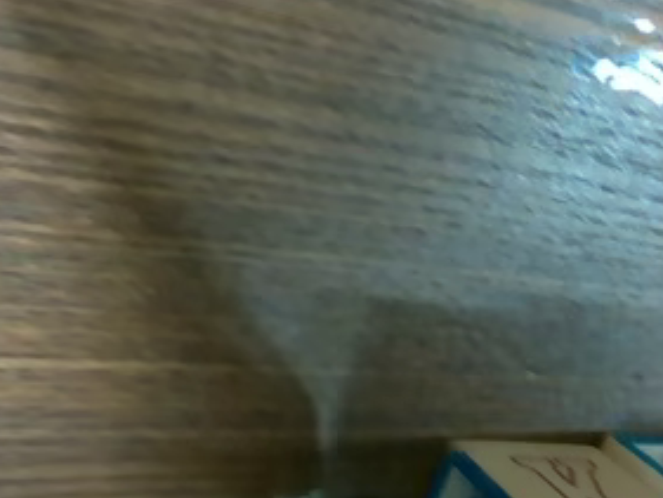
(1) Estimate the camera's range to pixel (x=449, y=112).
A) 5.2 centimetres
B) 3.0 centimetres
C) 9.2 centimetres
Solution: C) 9.2 centimetres
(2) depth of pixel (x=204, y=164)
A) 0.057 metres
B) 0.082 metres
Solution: B) 0.082 metres
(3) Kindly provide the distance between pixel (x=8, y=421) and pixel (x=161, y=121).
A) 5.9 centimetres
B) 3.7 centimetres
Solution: B) 3.7 centimetres
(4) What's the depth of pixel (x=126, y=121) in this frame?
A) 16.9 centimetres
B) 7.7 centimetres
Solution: B) 7.7 centimetres
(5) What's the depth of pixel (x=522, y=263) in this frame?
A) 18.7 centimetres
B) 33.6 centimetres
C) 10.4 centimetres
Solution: C) 10.4 centimetres
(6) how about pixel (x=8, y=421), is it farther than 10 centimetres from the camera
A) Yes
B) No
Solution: B) No
